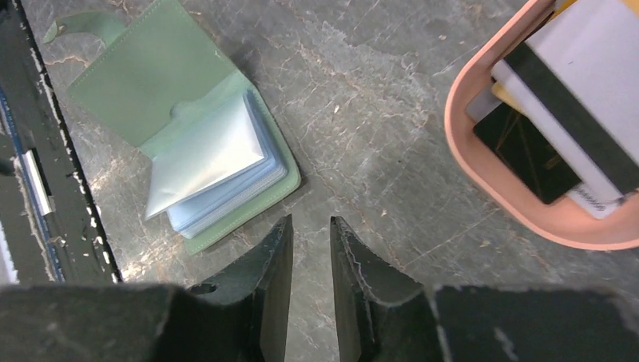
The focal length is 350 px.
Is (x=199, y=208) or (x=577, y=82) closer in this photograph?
(x=577, y=82)

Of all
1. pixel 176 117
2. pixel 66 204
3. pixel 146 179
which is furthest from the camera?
pixel 66 204

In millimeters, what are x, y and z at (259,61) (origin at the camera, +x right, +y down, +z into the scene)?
(-43, -85, 247)

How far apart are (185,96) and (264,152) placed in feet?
0.251

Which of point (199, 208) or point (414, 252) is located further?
point (199, 208)

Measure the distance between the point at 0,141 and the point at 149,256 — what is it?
0.226 meters

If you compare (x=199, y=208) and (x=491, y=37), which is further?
(x=199, y=208)

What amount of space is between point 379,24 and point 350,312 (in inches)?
7.75

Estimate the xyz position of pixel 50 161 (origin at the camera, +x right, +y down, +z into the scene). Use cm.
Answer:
(-25.5, -1.9, 32.1)

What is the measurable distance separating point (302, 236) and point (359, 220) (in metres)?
0.040

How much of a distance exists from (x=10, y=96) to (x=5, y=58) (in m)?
0.041

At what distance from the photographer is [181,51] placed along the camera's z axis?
0.222 metres

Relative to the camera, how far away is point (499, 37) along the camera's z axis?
154 mm

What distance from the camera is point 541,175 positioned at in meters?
0.173

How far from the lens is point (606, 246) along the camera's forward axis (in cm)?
13.7

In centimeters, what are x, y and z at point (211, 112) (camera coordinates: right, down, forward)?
(-7.7, -4.9, 24.6)

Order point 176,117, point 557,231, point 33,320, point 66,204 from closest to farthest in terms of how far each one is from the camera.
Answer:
point 33,320, point 557,231, point 176,117, point 66,204

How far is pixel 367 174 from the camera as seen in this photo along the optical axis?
215 mm

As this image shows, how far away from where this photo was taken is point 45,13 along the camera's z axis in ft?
1.105

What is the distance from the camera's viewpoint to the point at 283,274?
0.325ft

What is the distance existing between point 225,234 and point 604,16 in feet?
0.792

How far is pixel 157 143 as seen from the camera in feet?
0.850

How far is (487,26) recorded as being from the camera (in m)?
0.196
